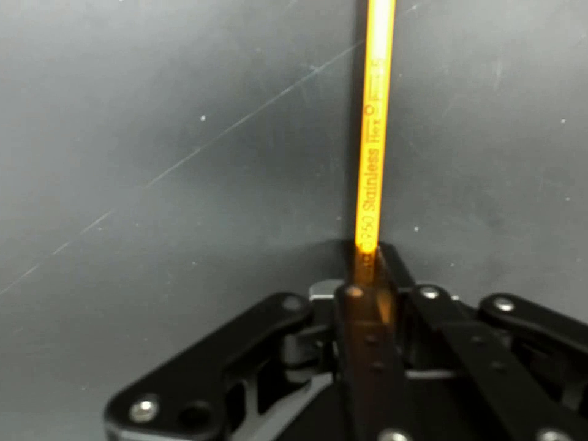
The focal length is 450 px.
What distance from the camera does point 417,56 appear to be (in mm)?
151

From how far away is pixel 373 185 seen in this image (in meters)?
0.16

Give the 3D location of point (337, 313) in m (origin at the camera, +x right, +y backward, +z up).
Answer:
(0.011, -0.118, -0.024)

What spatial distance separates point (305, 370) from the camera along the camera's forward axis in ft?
0.40

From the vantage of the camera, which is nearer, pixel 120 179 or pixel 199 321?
pixel 120 179

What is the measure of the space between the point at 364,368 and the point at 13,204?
14.2 cm

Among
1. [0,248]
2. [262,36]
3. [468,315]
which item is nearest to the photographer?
[468,315]

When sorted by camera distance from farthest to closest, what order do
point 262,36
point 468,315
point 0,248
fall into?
1. point 0,248
2. point 262,36
3. point 468,315

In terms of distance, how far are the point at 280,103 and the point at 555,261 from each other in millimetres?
124

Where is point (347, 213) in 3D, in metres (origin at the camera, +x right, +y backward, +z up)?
(0.020, -0.169, 0.003)

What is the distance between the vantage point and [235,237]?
0.559ft

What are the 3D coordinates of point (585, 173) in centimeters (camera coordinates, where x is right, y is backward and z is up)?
(10.7, -16.7, 1.7)

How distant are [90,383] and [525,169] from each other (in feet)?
0.64

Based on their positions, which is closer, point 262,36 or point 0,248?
point 262,36

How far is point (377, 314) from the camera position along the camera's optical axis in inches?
4.54

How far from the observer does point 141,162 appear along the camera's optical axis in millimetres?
160

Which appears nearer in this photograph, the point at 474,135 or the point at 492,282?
the point at 474,135

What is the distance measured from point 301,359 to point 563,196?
120 millimetres

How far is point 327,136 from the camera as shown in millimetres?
159

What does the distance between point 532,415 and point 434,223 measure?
0.338 feet

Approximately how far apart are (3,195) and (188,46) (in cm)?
8.6

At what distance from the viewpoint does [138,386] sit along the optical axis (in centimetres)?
9.0

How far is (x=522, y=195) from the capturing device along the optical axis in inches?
6.66
